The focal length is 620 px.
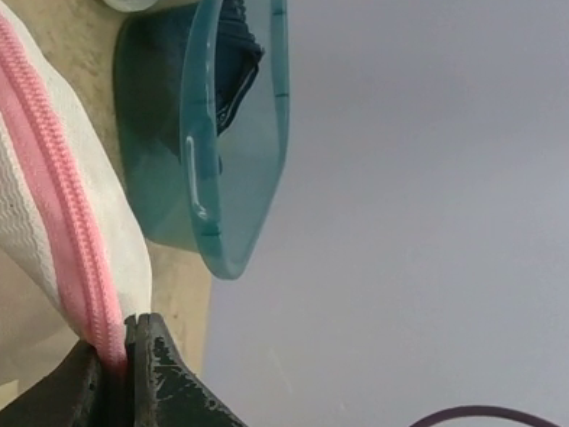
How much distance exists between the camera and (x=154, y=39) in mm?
454

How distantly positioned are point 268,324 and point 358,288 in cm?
11.9

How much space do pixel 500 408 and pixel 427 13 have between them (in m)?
0.513

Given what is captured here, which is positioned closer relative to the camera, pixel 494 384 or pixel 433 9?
pixel 494 384

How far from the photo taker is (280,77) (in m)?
0.753

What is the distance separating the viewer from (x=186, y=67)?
414 mm

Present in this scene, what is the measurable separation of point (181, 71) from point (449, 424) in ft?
1.713

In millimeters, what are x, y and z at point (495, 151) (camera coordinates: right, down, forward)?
(253, -76, 831)

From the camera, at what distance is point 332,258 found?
812 millimetres

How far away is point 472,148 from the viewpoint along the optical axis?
2.739 ft

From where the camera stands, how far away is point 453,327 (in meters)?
0.775

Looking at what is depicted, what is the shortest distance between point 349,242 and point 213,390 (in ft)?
0.830

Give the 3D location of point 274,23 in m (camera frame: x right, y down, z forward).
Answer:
(-0.015, -0.217, 0.724)

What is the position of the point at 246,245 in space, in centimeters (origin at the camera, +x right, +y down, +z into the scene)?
(-3.7, 2.9, 57.3)

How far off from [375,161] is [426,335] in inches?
8.91

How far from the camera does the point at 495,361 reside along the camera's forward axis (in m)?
0.761

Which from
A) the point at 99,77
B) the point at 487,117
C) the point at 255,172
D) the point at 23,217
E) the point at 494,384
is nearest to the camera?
the point at 23,217

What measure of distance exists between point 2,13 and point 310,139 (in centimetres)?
76.5

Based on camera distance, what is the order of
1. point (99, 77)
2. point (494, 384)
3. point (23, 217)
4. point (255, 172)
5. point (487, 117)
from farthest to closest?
point (487, 117) > point (494, 384) > point (255, 172) > point (99, 77) > point (23, 217)

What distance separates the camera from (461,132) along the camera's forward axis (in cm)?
84.2

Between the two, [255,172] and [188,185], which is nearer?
[188,185]

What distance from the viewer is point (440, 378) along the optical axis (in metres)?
0.760

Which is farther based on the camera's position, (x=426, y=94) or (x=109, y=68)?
(x=426, y=94)
